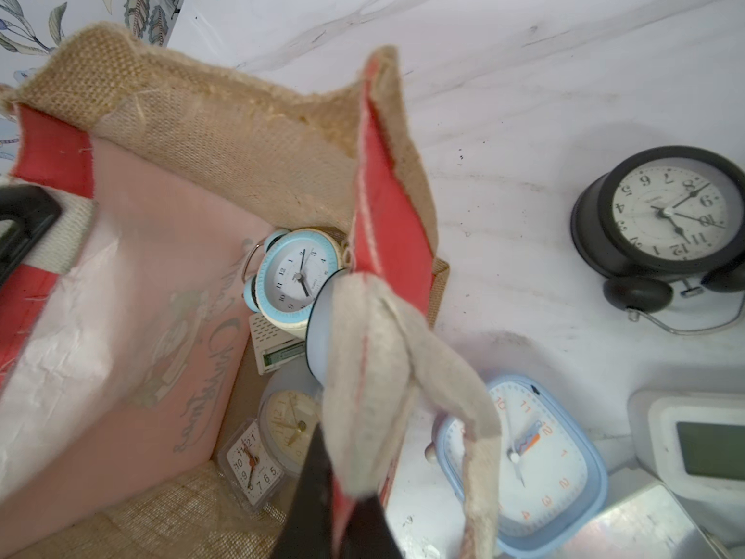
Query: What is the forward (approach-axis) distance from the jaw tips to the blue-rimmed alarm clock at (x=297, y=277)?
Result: 0.144 m
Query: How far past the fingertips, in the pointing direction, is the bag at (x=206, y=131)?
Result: 0.080 m
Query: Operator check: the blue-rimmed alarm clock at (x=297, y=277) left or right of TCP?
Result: left
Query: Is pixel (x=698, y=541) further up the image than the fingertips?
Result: no
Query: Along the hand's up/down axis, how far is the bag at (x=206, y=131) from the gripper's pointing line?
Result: 0.072 m up
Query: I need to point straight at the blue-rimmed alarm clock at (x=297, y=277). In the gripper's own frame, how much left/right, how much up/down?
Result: 0.028 m left, 0.030 m down
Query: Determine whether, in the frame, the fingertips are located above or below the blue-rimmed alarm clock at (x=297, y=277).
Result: below
